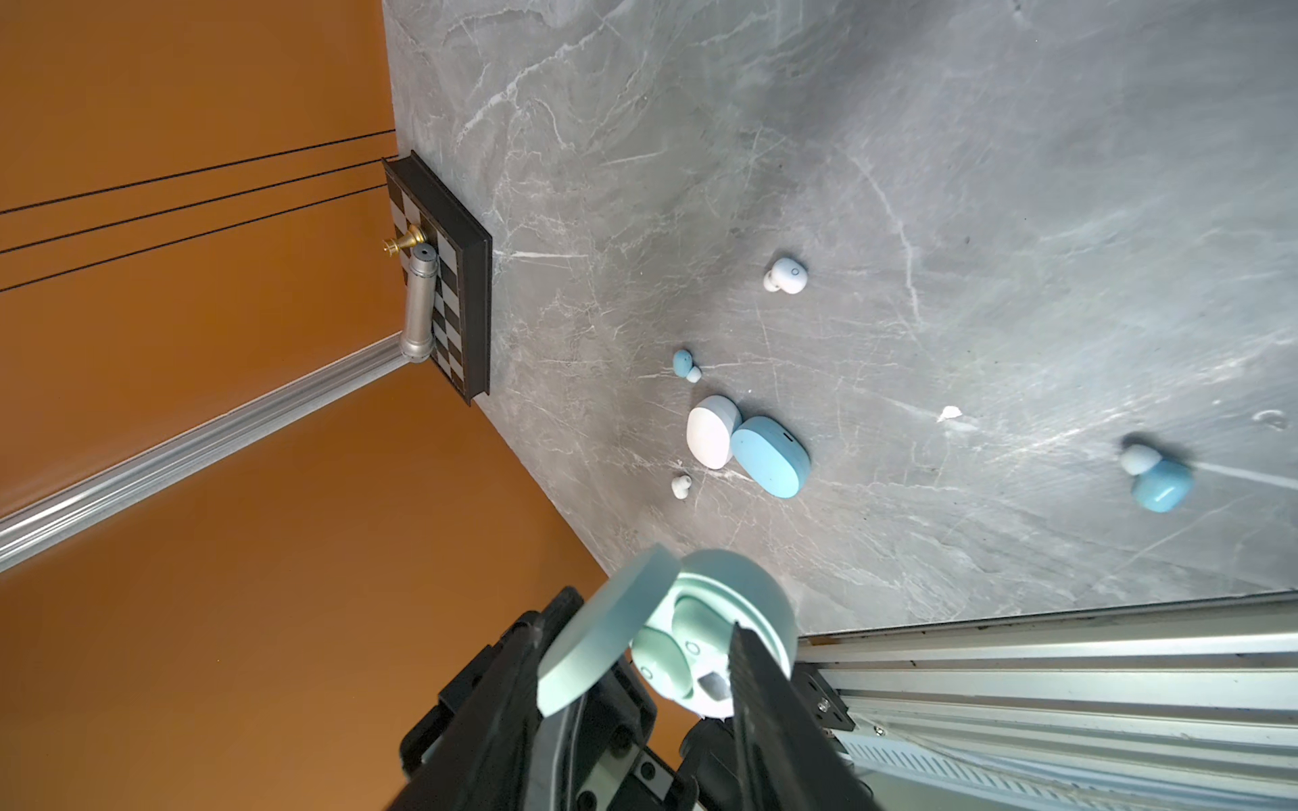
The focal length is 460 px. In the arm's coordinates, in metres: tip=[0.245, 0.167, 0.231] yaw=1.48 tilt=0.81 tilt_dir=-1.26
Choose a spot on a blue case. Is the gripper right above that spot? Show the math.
Blue case: pixel (770, 455)
Spot straight below the gripper: (674, 612)
Offset right in the picture ~ -0.055 m, ignoring height (the point only appears right of the landing spot because of the viewpoint)
Offset up in the picture ~ -0.150 m, ignoring height (the point only appears above the landing spot because of the viewpoint)
Picture right, in the arm's axes = (cos(yaw), sin(yaw)) = (cos(1.48), sin(1.48)) = (0.091, 0.996)
Picture up, in the arm's axes = (-sin(yaw), cos(yaw)) = (-0.996, 0.091)
Move = offset right * picture right + offset up * picture up = -0.055 * (0.091, 0.996) + (-0.150) * (-0.996, 0.091) = (0.144, -0.068) m
Goal = tip + move = (0.245, 0.167) + (0.144, -0.068) = (0.389, 0.099) m
Length of the move = sqrt(0.144**2 + (-0.068)**2) = 0.159 m
Lined up (within 0.02 m)? 0.159 >= 0.02, so no
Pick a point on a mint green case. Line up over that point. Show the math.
Mint green case: pixel (765, 597)
Spot straight below the gripper: (674, 612)
Offset right in the picture ~ 0.011 m
Offset up in the picture ~ -0.011 m, ignoring height (the point only appears above the landing spot because of the viewpoint)
Picture right, in the arm's axes = (cos(yaw), sin(yaw)) = (cos(1.48), sin(1.48)) = (0.091, 0.996)
Picture up, in the arm's axes = (-sin(yaw), cos(yaw)) = (-0.996, 0.091)
Move = offset right * picture right + offset up * picture up = 0.011 * (0.091, 0.996) + (-0.011) * (-0.996, 0.091) = (0.012, 0.010) m
Goal = tip + move = (0.245, 0.167) + (0.012, 0.010) = (0.257, 0.177) m
Length of the move = sqrt(0.012**2 + 0.010**2) = 0.016 m
Lined up to begin with (within 0.02 m)? 0.016 < 0.02, so yes
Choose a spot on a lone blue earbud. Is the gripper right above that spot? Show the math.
Lone blue earbud: pixel (1159, 481)
Spot straight below the gripper: (674, 612)
Offset right in the picture ~ 0.100 m
Offset up in the picture ~ -0.052 m, ignoring height (the point only appears above the landing spot because of the viewpoint)
Picture right, in the arm's axes = (cos(yaw), sin(yaw)) = (cos(1.48), sin(1.48)) = (0.091, 0.996)
Picture up, in the arm's axes = (-sin(yaw), cos(yaw)) = (-0.996, 0.091)
Move = offset right * picture right + offset up * picture up = 0.100 * (0.091, 0.996) + (-0.052) * (-0.996, 0.091) = (0.061, 0.095) m
Goal = tip + move = (0.245, 0.167) + (0.061, 0.095) = (0.306, 0.262) m
Length of the move = sqrt(0.061**2 + 0.095**2) = 0.113 m
Lined up (within 0.02 m)? 0.113 >= 0.02, so no
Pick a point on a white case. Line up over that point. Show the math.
White case: pixel (712, 439)
Spot straight below the gripper: (674, 612)
Offset right in the picture ~ -0.101 m, ignoring height (the point only appears right of the landing spot because of the viewpoint)
Offset up in the picture ~ -0.168 m, ignoring height (the point only appears above the landing spot because of the viewpoint)
Picture right, in the arm's axes = (cos(yaw), sin(yaw)) = (cos(1.48), sin(1.48)) = (0.091, 0.996)
Picture up, in the arm's axes = (-sin(yaw), cos(yaw)) = (-0.996, 0.091)
Move = offset right * picture right + offset up * picture up = -0.101 * (0.091, 0.996) + (-0.168) * (-0.996, 0.091) = (0.158, -0.116) m
Goal = tip + move = (0.245, 0.167) + (0.158, -0.116) = (0.403, 0.051) m
Length of the move = sqrt(0.158**2 + (-0.116)**2) = 0.196 m
Lined up to begin with (within 0.02 m)? 0.196 >= 0.02, so no
